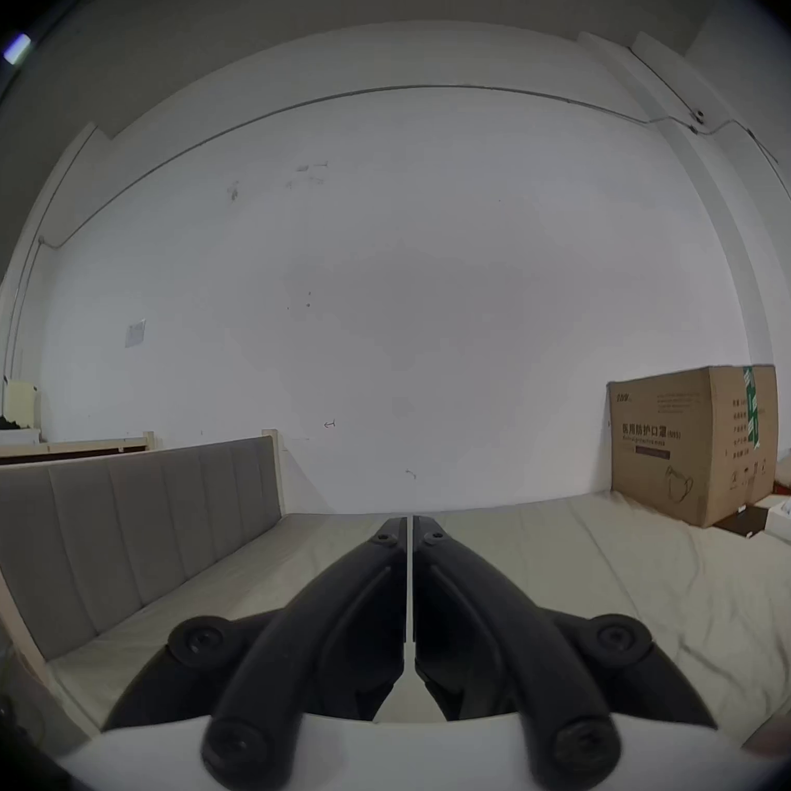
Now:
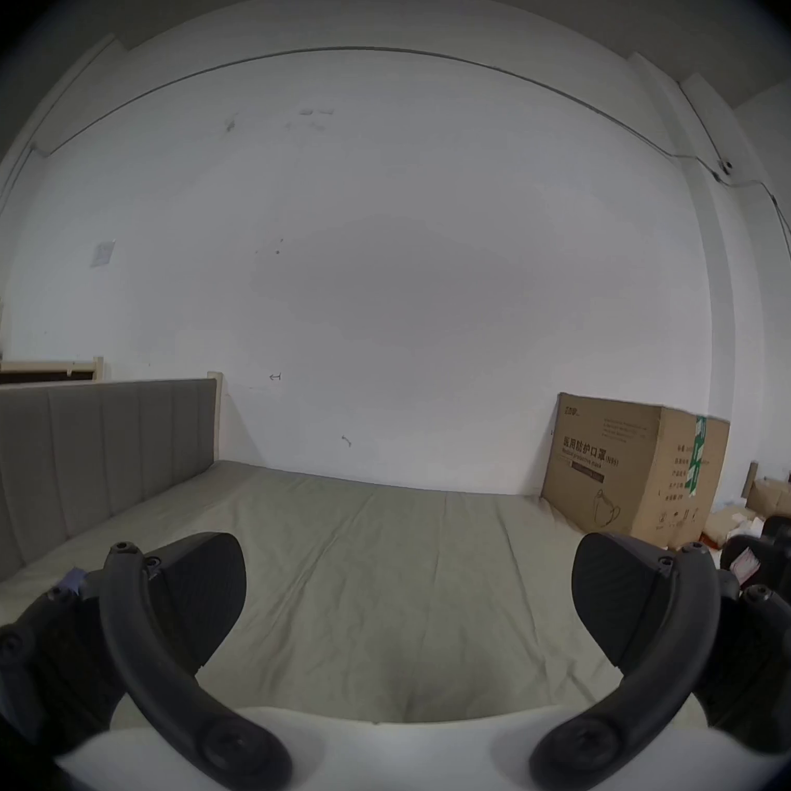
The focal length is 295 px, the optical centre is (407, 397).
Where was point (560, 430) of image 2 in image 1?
[617, 419]
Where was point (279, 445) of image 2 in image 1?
[344, 489]
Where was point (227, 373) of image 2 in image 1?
[281, 429]
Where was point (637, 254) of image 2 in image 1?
[643, 227]
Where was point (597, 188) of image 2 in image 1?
[587, 174]
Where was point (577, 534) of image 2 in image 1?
[656, 515]
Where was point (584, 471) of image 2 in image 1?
[649, 452]
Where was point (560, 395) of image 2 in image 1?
[609, 385]
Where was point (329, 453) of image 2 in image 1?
[395, 489]
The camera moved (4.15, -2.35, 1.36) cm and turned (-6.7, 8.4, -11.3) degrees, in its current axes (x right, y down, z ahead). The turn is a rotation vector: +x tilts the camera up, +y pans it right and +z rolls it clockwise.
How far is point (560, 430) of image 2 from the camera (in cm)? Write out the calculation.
In image 1: (617, 419)
Lens distortion: too large to triangulate
Estimated depth ~ 121.7 cm
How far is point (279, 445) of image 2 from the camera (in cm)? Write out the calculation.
In image 1: (344, 489)
Lens distortion: too large to triangulate
Estimated depth ~ 117.5 cm
